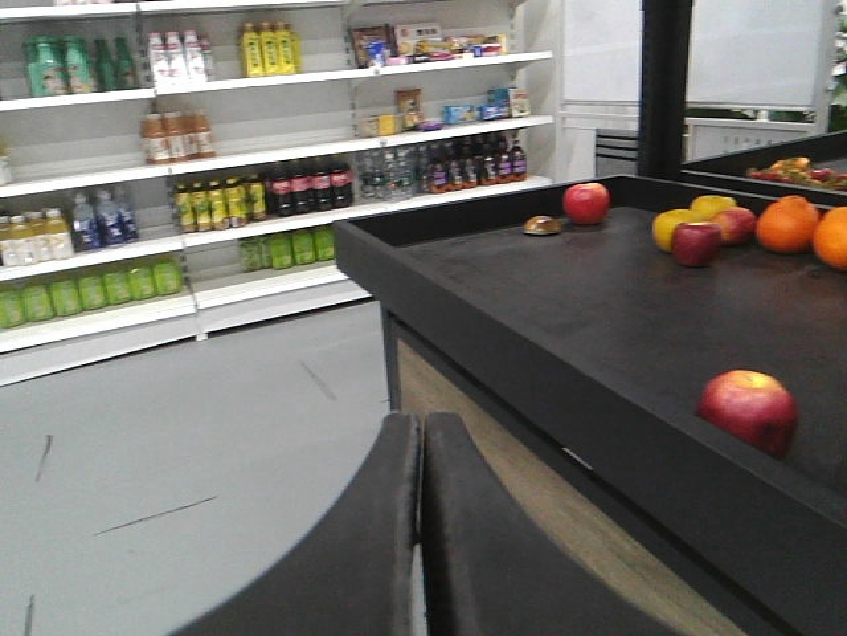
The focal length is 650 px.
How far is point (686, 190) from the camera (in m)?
1.363
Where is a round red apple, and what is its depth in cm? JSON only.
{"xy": [745, 403], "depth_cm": 54.8}
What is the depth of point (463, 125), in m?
3.222
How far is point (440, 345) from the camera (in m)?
0.920
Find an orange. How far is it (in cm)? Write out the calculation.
Position in the image: (786, 224)
Endpoints: (777, 252), (797, 195)
Apparent span = √((797 − 777)² + (252 − 195)²) = 60 px
True span ≈ 10.0 cm
Depth = focal length × true span ÷ apparent span = 650 × 10.0 ÷ 60 = 108.3 cm
